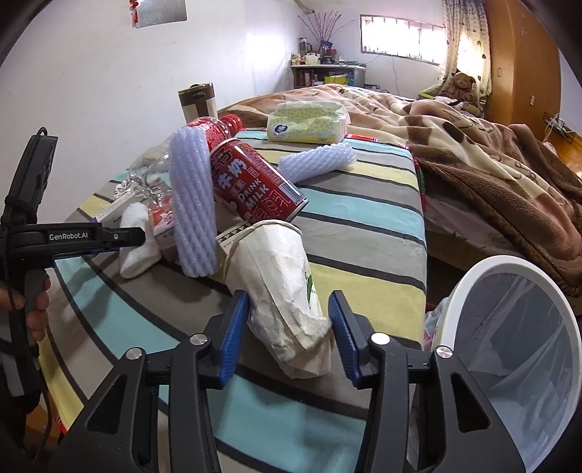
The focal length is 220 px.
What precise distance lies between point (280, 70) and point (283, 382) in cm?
247.0

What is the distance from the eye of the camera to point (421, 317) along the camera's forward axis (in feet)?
0.429

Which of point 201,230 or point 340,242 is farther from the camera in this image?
point 340,242

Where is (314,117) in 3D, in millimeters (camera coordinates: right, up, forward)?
(51, 217, 350)

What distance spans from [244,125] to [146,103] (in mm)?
908

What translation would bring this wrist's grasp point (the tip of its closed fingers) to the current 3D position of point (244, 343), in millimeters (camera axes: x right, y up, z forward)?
(-28, -29, 3)

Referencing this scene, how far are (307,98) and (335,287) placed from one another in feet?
3.239

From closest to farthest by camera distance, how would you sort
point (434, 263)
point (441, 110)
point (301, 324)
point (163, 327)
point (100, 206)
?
point (301, 324), point (163, 327), point (100, 206), point (434, 263), point (441, 110)

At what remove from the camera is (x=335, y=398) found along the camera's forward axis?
0.102m

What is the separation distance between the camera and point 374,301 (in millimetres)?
145

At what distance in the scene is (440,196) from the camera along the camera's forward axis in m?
0.372

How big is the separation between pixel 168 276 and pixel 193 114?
0.396 meters

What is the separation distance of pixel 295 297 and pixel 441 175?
16.73 inches

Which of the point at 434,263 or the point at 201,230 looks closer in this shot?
the point at 201,230

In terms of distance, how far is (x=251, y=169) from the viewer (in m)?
0.163

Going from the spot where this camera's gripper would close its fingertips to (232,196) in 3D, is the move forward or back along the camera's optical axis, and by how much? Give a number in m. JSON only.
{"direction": "forward", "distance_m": 0.037}

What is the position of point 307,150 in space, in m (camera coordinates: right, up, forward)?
(0.036, 0.148, 0.343)

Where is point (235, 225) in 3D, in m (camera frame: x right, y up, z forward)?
(-0.039, 0.012, 0.169)

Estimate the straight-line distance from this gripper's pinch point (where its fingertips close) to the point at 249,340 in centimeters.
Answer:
3.7

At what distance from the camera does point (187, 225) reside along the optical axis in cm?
14.6

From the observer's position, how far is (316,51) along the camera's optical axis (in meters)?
1.884

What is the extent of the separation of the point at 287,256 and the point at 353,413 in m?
0.098

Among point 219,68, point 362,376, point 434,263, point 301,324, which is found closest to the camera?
point 362,376

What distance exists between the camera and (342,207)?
223 mm

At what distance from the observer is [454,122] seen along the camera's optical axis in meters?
0.541

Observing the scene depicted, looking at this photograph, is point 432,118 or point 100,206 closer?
point 100,206

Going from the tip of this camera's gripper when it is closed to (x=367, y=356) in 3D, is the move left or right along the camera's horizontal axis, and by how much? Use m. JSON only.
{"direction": "right", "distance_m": 0.029}
